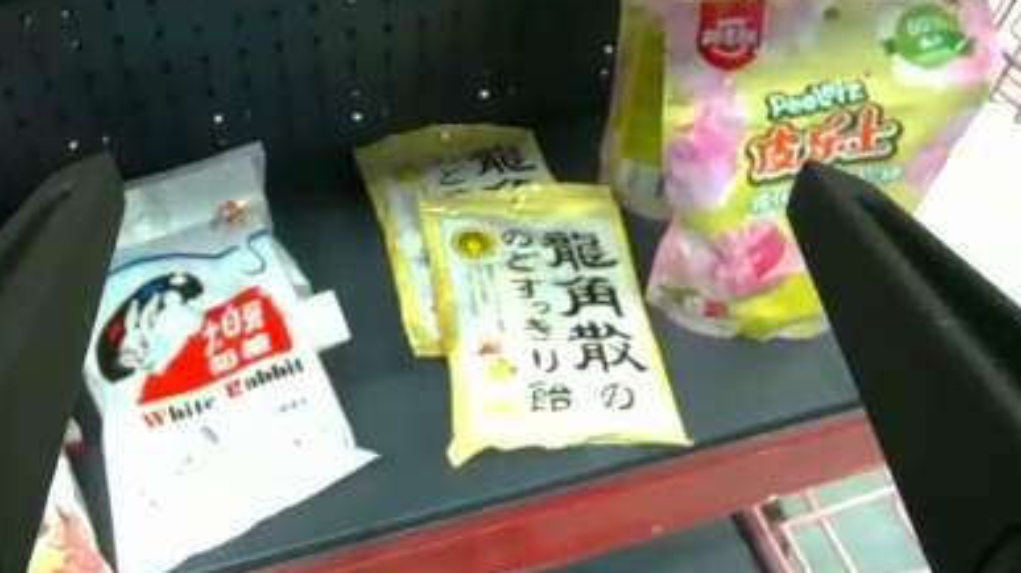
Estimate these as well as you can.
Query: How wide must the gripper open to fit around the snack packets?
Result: Maybe 122 millimetres.
